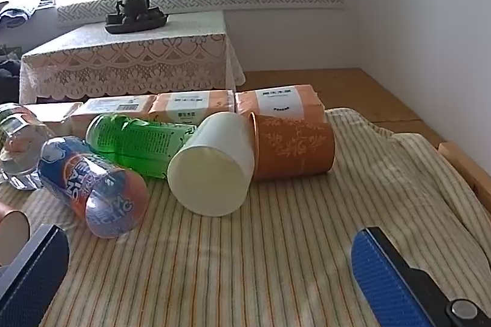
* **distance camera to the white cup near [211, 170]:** 13.0 inches
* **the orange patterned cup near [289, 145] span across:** 2.3 inches
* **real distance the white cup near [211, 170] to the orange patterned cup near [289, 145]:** 3.5 inches
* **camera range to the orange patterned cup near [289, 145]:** 14.5 inches
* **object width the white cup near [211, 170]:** 2.7 inches
